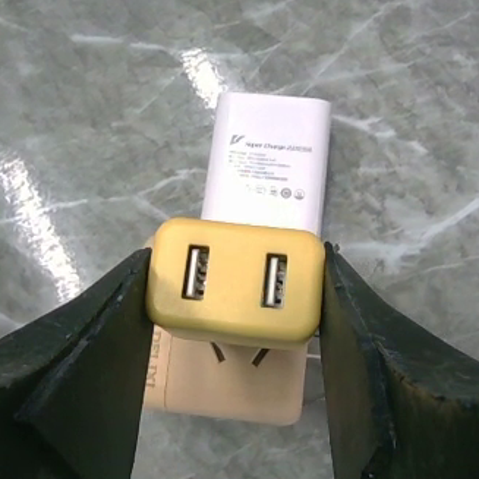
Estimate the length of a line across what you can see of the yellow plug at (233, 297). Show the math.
Real span ≈ 2.6 cm
Edge pixels: (229, 342), (241, 226)
Span in the image = √((241 - 229)² + (342 - 226)²) = 117 px
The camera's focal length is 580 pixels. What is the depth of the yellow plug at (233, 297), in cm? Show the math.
Distance from the camera = focal length × real span / span in the image = 580 × 2.6 / 117 = 12.9 cm
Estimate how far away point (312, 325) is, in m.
0.13
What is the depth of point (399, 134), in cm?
24.8
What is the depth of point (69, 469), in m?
0.08
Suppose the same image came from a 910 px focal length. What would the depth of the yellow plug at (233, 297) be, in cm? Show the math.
Distance from the camera = focal length × real span / span in the image = 910 × 2.6 / 117 = 20.2 cm
